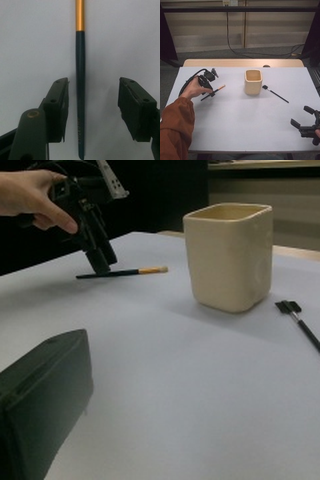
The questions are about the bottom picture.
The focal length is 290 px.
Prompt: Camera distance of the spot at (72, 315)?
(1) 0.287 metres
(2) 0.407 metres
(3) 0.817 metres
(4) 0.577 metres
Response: (2)

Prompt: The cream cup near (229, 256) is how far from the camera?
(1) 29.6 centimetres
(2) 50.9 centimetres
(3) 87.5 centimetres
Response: (1)

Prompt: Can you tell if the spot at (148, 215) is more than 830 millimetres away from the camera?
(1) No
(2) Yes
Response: (2)

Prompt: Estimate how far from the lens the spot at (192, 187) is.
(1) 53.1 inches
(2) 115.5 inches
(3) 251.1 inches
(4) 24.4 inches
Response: (1)

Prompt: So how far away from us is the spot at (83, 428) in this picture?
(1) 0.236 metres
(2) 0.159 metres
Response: (1)

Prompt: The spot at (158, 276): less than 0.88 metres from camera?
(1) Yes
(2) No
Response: (1)

